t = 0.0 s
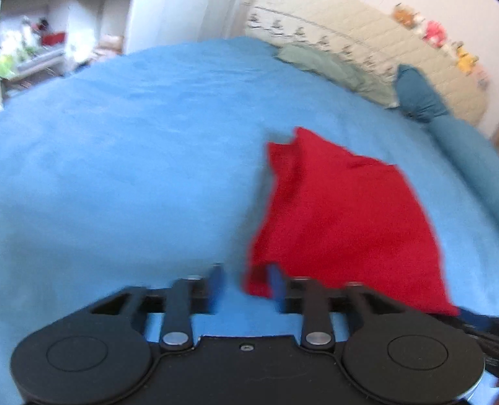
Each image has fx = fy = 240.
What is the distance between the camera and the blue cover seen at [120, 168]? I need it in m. approximately 0.205 m
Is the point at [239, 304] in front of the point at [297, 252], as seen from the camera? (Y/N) Y
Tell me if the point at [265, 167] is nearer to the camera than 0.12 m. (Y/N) N
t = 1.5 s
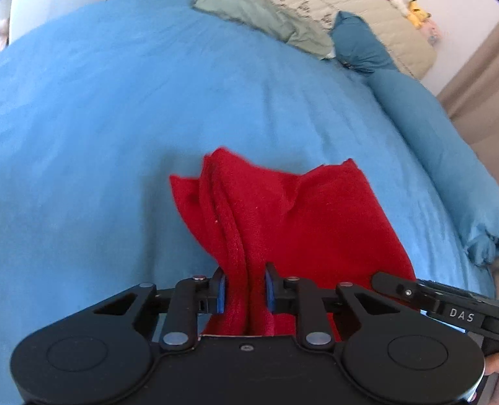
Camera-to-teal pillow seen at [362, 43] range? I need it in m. approximately 0.965 m
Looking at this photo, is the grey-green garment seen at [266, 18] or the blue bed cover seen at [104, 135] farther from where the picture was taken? the grey-green garment
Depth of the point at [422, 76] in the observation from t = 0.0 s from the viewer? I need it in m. approximately 1.020 m
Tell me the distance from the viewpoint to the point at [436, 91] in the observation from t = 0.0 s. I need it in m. approximately 1.011 m
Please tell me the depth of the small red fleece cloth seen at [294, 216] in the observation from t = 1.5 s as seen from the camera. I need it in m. approximately 0.201 m
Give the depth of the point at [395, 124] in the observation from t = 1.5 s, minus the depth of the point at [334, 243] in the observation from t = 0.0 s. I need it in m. 0.576 m
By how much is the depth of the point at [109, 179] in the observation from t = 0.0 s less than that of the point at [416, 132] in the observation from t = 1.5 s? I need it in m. 0.460 m
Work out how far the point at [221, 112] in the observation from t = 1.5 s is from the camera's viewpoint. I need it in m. approximately 0.319 m
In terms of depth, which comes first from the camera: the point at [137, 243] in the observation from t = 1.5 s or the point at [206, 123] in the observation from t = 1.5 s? the point at [137, 243] in the observation from t = 1.5 s
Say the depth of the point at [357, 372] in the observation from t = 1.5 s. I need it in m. approximately 0.043 m
